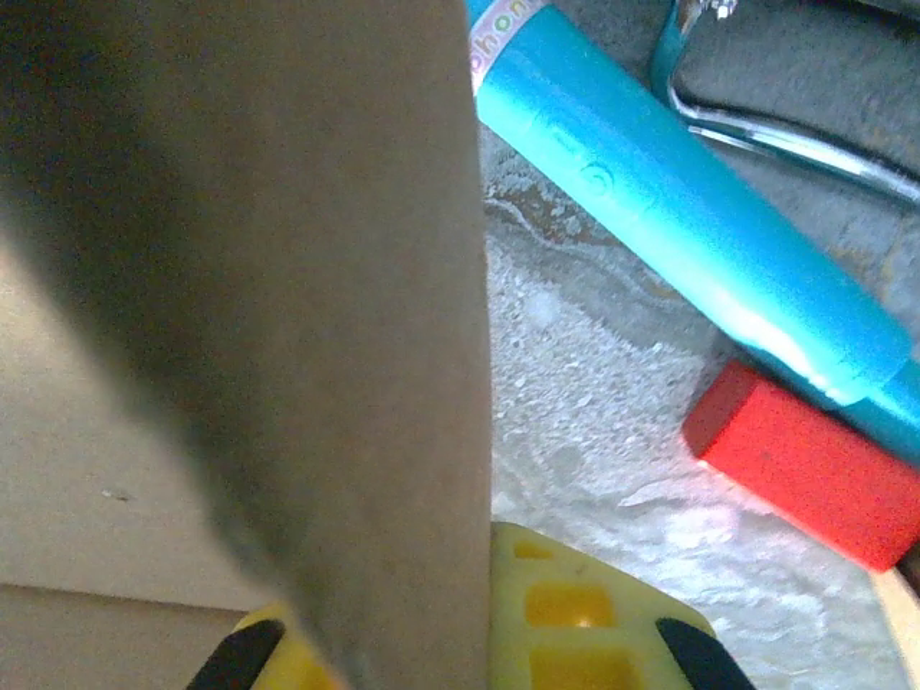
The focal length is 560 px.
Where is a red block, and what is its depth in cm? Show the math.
Position in the image: (805, 467)
Edges: (780, 513), (838, 421)
Apparent size = sqrt((838 - 780)^2 + (513 - 421)^2) = 109 px
Actual size ≈ 3.0 cm
Distance from the camera = focal length * actual size / apparent size = 560 * 3.0 / 109 = 15.4 cm
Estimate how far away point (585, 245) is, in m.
0.18
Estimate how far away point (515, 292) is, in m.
0.19
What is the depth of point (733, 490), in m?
0.19
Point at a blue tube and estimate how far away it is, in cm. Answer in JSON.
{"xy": [676, 201], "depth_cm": 14.5}
